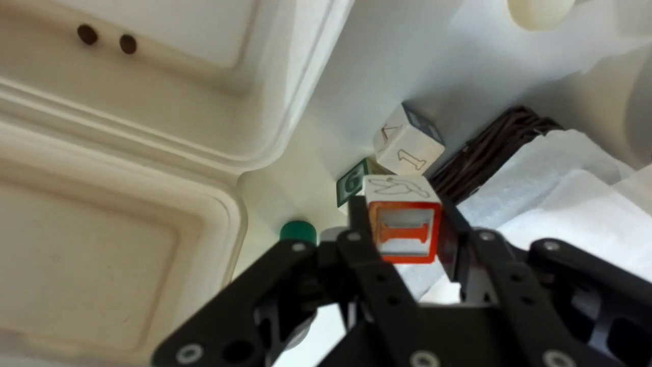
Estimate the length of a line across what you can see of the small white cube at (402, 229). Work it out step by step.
Real span: about 4.0 cm
Edge pixels: (402, 176), (402, 263)
Apparent span = 263 - 176 = 87 px
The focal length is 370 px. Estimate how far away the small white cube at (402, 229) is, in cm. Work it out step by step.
Distance = focal length * real span / apparent span = 370 * 4.0 / 87 = 17.0 cm
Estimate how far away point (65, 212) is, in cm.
20.9
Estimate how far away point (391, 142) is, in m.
0.217
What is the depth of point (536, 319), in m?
0.081
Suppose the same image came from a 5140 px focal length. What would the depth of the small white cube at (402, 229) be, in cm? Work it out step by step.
Distance = focal length * real span / apparent span = 5140 * 4.0 / 87 = 236.3 cm
